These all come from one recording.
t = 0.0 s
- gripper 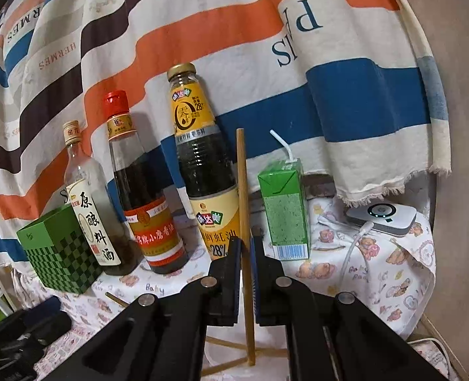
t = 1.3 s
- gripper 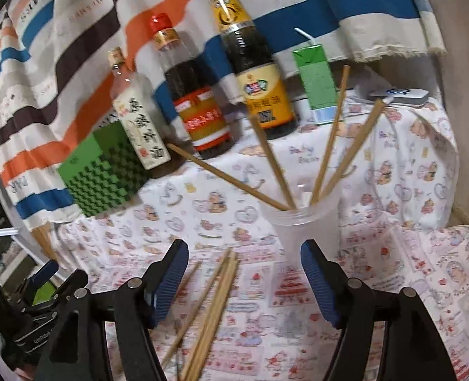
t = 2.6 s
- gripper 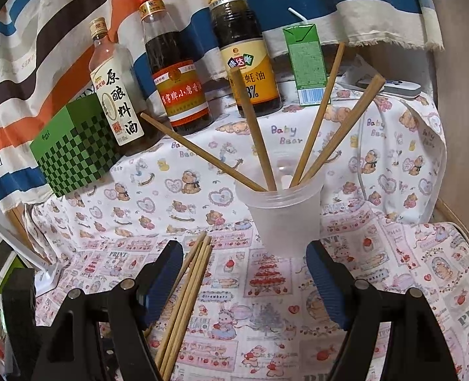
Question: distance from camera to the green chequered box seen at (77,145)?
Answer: I'd say 0.236 meters.

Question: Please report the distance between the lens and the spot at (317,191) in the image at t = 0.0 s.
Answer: Around 0.316 meters.

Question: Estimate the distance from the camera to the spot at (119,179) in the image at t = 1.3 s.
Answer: About 0.296 meters.

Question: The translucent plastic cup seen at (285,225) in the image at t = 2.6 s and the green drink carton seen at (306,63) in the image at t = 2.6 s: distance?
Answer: Best guess: 0.190 meters.

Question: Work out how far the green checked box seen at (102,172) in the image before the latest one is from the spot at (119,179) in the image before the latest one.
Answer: The distance is about 0.037 meters.

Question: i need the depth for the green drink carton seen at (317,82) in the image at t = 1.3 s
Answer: Its depth is about 0.214 meters.

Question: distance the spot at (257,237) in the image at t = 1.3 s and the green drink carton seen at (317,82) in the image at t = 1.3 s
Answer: Looks like 0.254 meters.

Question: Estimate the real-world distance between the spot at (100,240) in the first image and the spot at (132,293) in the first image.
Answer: Roughly 0.092 meters.

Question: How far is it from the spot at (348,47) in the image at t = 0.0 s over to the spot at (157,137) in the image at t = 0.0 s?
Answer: My estimate is 0.252 meters.

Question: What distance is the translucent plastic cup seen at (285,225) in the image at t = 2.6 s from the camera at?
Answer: Somewhere near 0.196 meters.

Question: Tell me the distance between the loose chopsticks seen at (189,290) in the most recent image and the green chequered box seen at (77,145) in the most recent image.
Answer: approx 0.268 meters

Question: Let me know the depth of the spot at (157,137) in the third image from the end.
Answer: 0.264 meters from the camera.

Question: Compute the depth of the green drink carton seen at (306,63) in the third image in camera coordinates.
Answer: 0.197 meters, roughly.

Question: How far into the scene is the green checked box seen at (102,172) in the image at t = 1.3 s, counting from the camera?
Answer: About 0.289 meters from the camera.

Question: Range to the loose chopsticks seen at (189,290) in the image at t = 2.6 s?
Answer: 0.229 meters, roughly.

